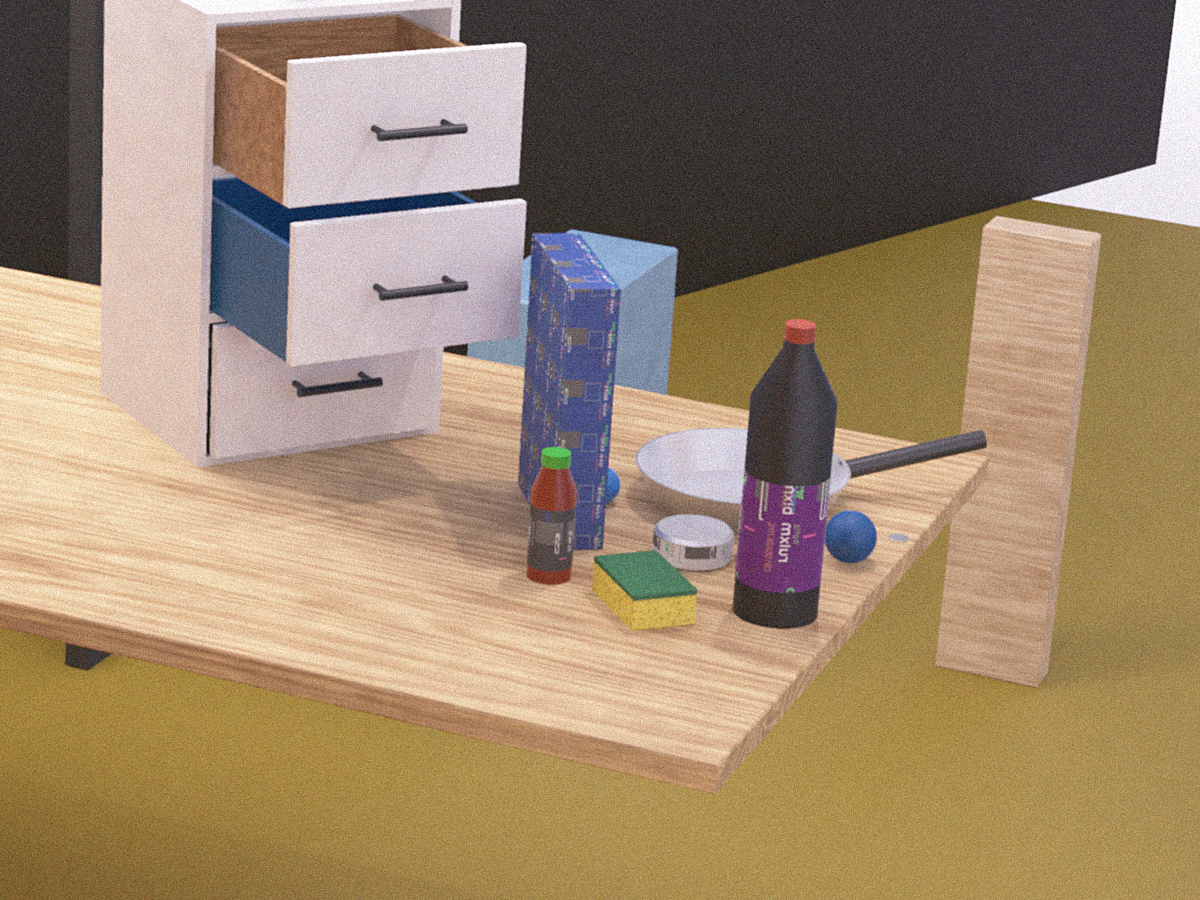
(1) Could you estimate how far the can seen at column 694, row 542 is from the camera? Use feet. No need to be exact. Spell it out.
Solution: eleven feet
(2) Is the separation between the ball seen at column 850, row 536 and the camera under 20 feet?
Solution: yep
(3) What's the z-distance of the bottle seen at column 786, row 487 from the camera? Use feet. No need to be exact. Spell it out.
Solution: eleven feet
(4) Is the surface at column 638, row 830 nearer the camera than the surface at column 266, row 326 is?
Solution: nope
